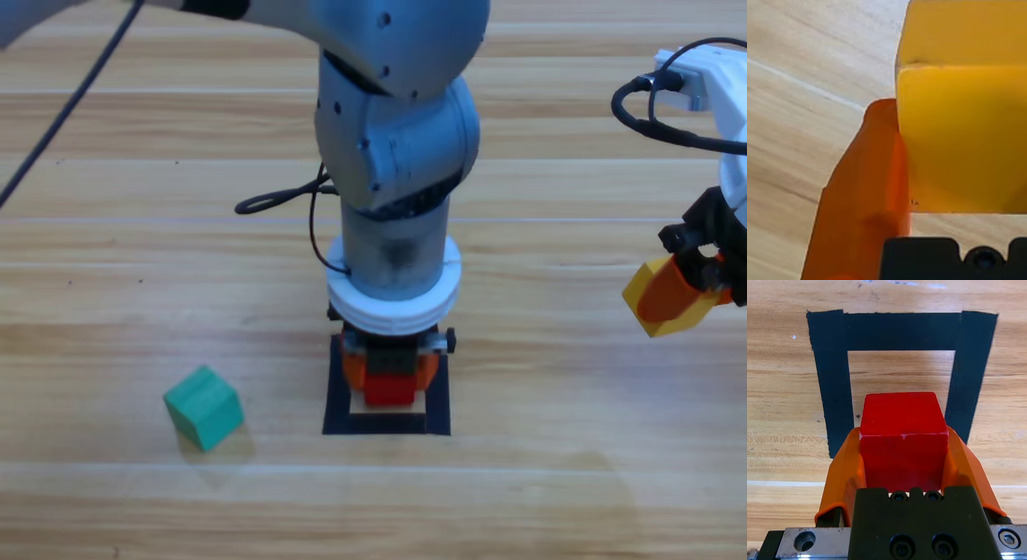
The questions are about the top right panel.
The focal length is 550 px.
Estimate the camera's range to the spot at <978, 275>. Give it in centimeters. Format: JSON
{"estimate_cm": 7.7}

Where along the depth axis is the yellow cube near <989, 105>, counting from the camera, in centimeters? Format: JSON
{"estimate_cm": 12.0}

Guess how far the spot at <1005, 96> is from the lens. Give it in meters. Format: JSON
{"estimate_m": 0.118}

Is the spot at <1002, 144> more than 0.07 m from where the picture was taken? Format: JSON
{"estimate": true}

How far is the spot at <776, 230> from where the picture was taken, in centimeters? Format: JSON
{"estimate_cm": 31.5}

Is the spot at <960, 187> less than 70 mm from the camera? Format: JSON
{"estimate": false}

